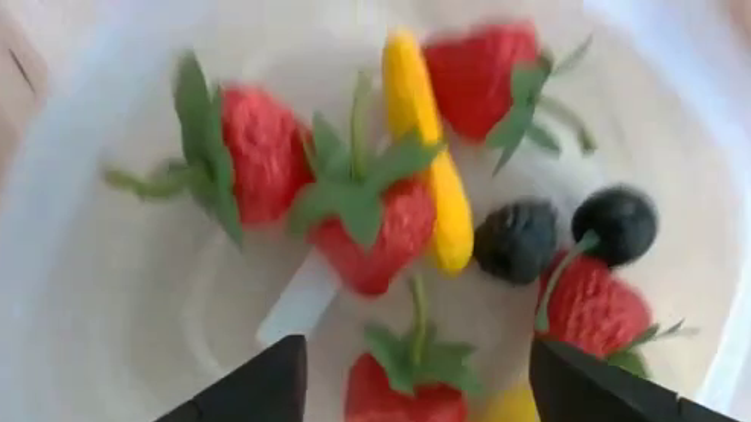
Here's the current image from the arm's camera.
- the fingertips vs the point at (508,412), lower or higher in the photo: Higher.
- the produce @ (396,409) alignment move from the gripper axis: Left: 0.3in, then down: 0.8in.
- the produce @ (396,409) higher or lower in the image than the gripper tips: Lower.
